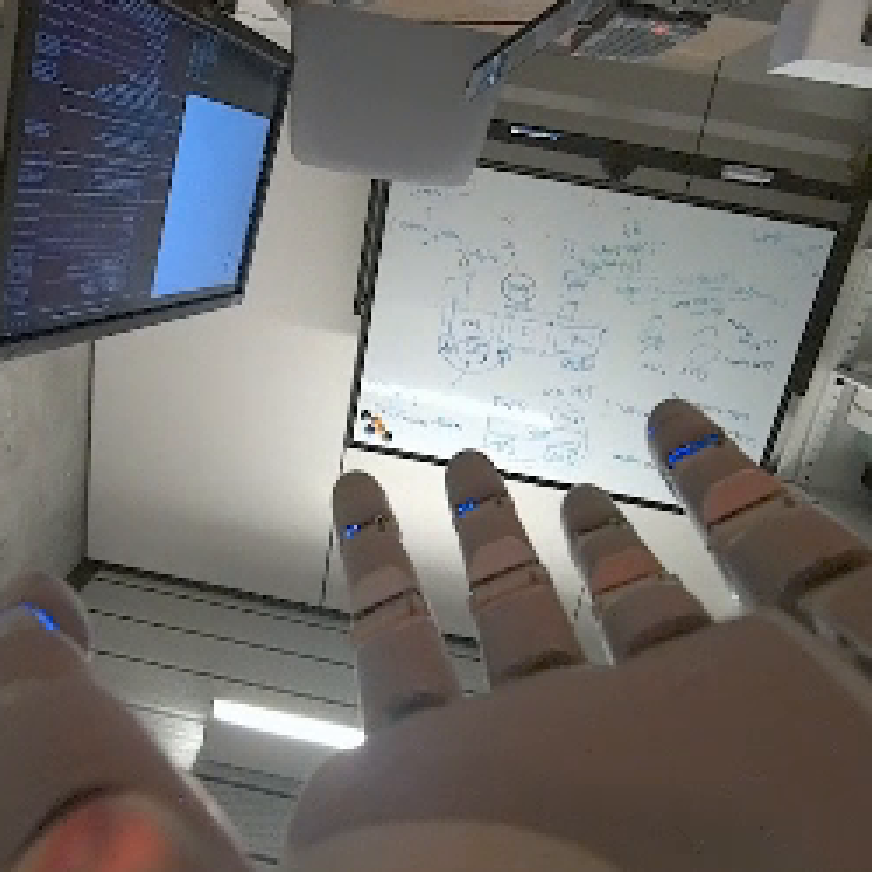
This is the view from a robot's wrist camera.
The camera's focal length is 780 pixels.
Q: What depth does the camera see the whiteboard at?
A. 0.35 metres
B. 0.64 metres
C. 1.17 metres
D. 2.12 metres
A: D.
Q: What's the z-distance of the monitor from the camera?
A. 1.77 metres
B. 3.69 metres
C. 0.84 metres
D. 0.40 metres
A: C.
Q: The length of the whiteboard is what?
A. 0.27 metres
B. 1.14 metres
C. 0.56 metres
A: B.
